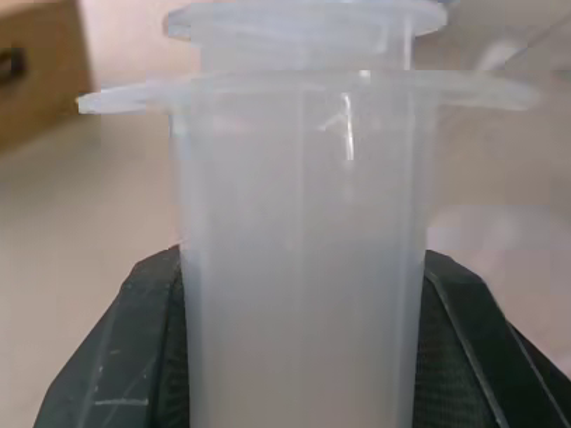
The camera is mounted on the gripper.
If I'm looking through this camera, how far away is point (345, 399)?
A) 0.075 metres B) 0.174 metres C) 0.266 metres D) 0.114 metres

A

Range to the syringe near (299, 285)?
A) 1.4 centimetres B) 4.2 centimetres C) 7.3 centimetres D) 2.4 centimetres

C

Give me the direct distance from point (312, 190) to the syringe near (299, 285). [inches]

0.5 inches

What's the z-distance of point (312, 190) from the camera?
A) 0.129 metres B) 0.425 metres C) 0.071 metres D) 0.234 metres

C

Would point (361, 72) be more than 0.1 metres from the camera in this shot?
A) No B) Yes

A

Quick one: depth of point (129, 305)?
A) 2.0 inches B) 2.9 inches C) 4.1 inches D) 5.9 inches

B

